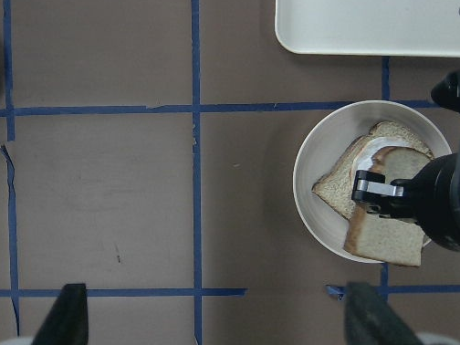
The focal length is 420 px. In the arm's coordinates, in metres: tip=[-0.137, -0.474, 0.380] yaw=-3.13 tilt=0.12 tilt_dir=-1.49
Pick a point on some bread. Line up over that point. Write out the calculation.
Bread: at (387, 240)
Going straight down, the gripper lands at: (195, 190)
Error right in the picture ≈ 0.214 m
Error up in the picture ≈ -0.054 m
Picture right, in the arm's axes = (cos(yaw), sin(yaw)) = (cos(-3.13), sin(-3.13)) = (-1.000, -0.012)
Picture up, in the arm's axes = (-sin(yaw), cos(yaw)) = (0.012, -1.000)
Move = error right × picture right + error up × picture up = 0.214 × (-1.000, -0.012) + (-0.054) × (0.012, -1.000) = (-0.215, 0.051) m
New position = tip + move = (-0.137, -0.474) + (-0.215, 0.051) = (-0.352, -0.423) m
Length of the move = √((-0.215)² + 0.051²) = 0.221 m
Lined up already (within 0.02 m)? 0.221 ≥ 0.02, so no
